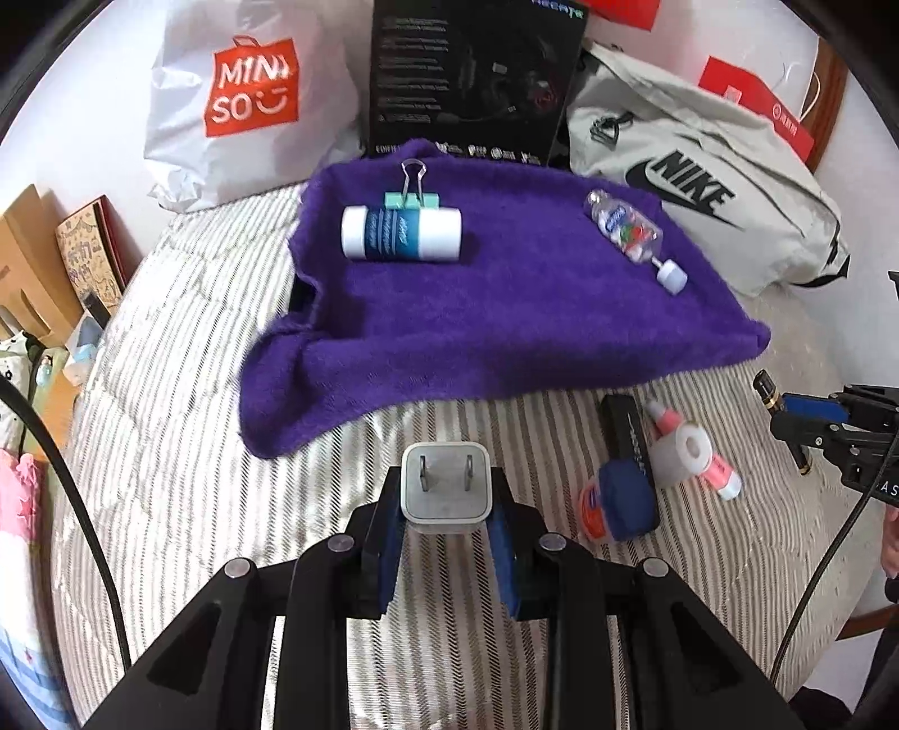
position of the white plug adapter wrt camera, x right, y down, z forward, units centimetres? -> (0.0, 2.7, 9.6)
Using the camera axes x right, y down, z forward, what are the x, y, z coordinates of the teal binder clip in centimetres? -> (-2.7, -15.0, 23.6)
Roughly where is the white-and-blue bottle relative to the camera, in centimetres? Use x right, y down, z forward for the axes and give x, y, z. -> (-2.6, -9.7, 19.7)
Determine the 3D coordinates of the blue-lidded jar in the camera frame, defined as x right, y down, z forward, and express them in centimetres. -> (7.3, 4.5, 12.4)
In centimetres, what is the displacement from the camera's optical center to the tape roll? Use the axes x right, y down, z forward. -> (12.1, 3.1, 14.2)
